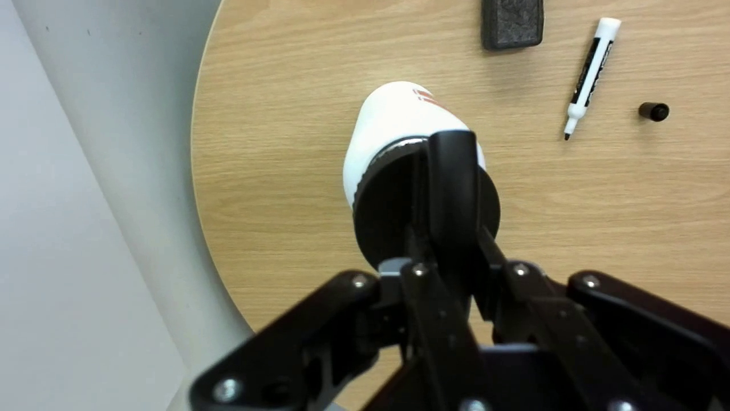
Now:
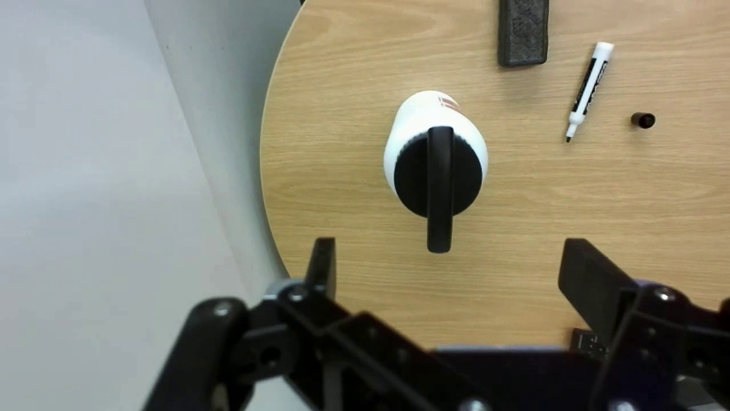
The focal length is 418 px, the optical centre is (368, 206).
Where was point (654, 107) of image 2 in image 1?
[665, 95]
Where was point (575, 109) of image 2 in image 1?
[574, 101]
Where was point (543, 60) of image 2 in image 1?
[537, 41]
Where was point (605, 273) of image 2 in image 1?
on the gripper
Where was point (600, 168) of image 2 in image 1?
[603, 170]
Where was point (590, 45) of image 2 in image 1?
[591, 22]
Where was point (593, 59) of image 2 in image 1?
[596, 39]
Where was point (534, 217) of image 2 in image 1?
[528, 229]
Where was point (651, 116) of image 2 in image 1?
[665, 107]
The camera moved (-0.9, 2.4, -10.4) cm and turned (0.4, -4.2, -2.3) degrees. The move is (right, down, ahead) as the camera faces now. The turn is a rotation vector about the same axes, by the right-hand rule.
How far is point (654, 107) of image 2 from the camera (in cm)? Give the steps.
In image 1: (665, 95)
Lens distortion: small
Corrected for the turn = (665, 95) rotated by (-0.4, 4.2, 2.3) degrees = (718, 105)
Shift in x = 718 − 654 = 64 px
Pixels from centre = 718 − 368 = 350 px
Depth = (focal length × move right − pixels from centre × move ahead) ÷ shift = (418 × (-0.9) − 350 × (-10.4)) ÷ 64 = (-376.2 − (-3640)) ÷ 64 = 3263.8 ÷ 64 = 51.0 cm
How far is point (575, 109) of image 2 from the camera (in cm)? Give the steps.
In image 1: (574, 101)
Lens distortion: small
Corrected for the turn = (574, 101) rotated by (-0.4, 4.2, 2.3) degrees = (617, 109)
Shift in x = 617 − 575 = 42 px
Pixels from centre = 617 − 368 = 249 px
Depth = (focal length × move right − pixels from centre × move ahead) ÷ shift = (418 × (-0.9) − 249 × (-10.4)) ÷ 42 = (-376.2 − (-2589.6)) ÷ 42 = 2213.4 ÷ 42 = 52.7 cm
